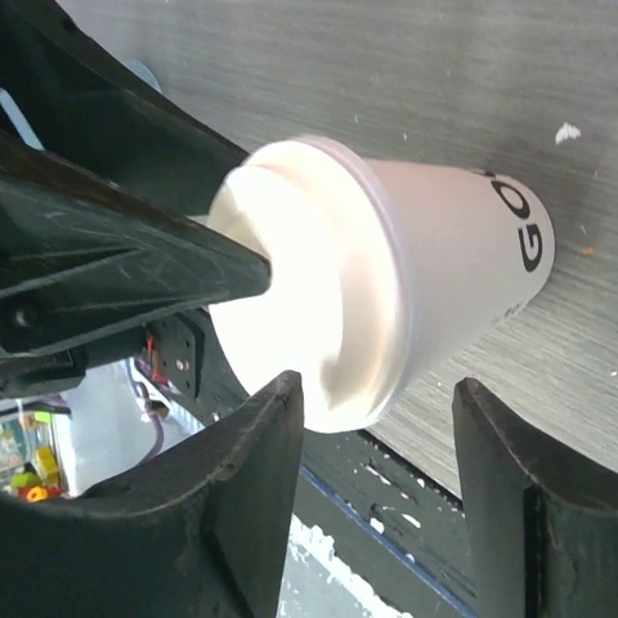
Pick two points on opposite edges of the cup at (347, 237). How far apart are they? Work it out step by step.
Physical size ≈ 8.2 cm
Edge pixels: (275, 143), (443, 360)
Apparent size = √((443 - 275)² + (360 - 143)²) = 274 px
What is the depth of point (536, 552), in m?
0.065
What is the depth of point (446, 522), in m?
0.310
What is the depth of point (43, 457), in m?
0.927
